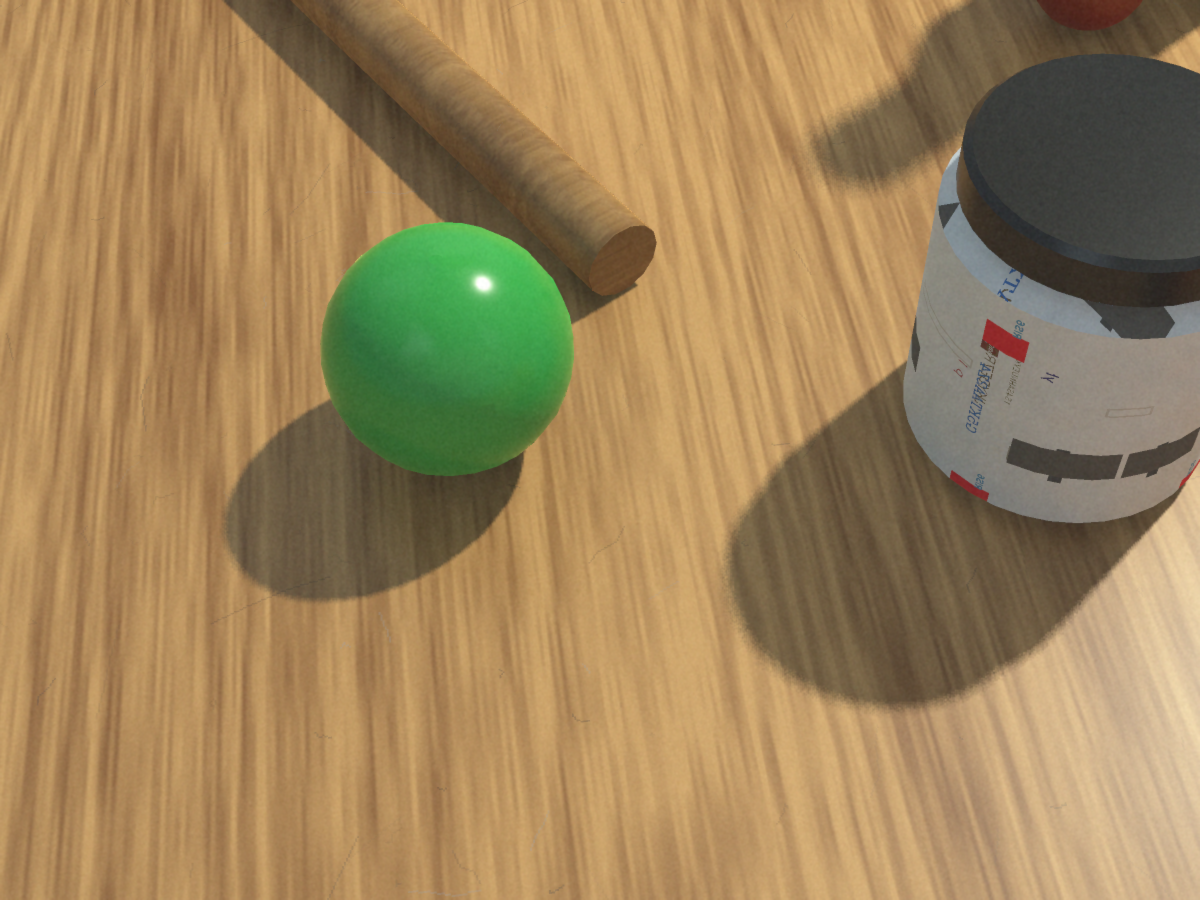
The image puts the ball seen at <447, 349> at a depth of 40.9 cm.
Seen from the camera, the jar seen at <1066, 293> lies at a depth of 38.1 cm.
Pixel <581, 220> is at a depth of 48.6 cm.
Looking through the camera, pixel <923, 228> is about 51.5 cm away.
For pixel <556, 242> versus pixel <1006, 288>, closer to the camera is pixel <1006, 288>.
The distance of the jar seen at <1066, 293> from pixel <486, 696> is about 16.9 cm.
